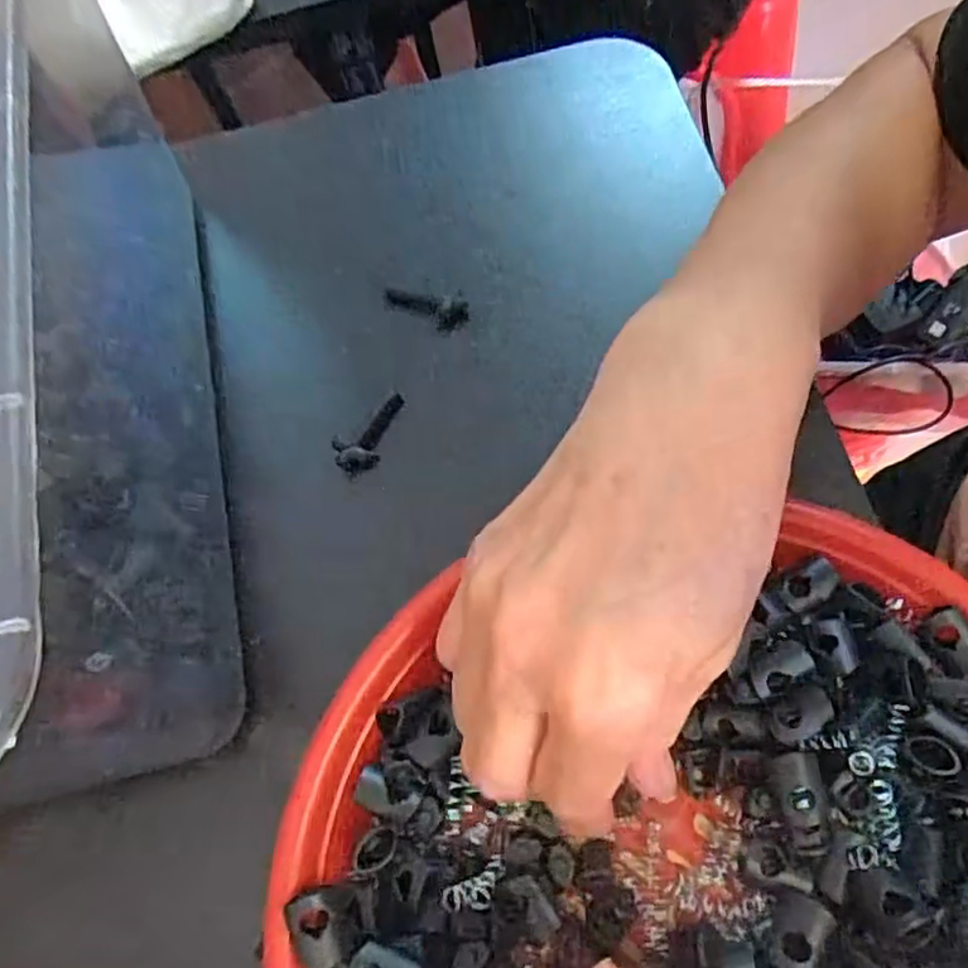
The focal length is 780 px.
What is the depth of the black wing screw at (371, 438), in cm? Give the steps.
Endpoints: (334, 459), (405, 402)
Real span: about 3.5 cm
Span in pixels = sqrt((405 - 334)^2 + (459 - 402)^2) = 91 px
Distance = focal length * real span / span in pixels = 780 * 3.5 / 91 = 30.0 cm
